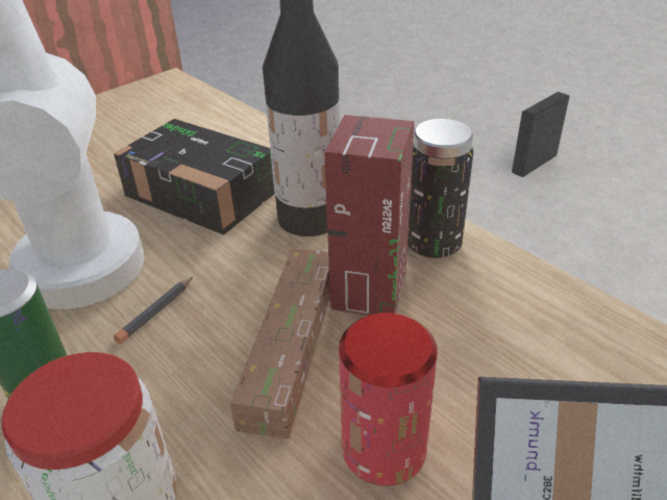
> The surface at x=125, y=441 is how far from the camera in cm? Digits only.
39.2
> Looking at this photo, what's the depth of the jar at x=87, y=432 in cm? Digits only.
37.9
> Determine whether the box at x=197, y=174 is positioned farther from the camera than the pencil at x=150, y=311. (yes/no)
yes
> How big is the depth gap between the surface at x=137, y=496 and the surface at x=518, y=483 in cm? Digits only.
7.5
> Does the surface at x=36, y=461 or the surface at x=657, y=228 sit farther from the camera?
surface at x=657, y=228
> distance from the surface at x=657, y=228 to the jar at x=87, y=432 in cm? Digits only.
223.0
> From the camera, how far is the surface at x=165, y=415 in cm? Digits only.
53.4
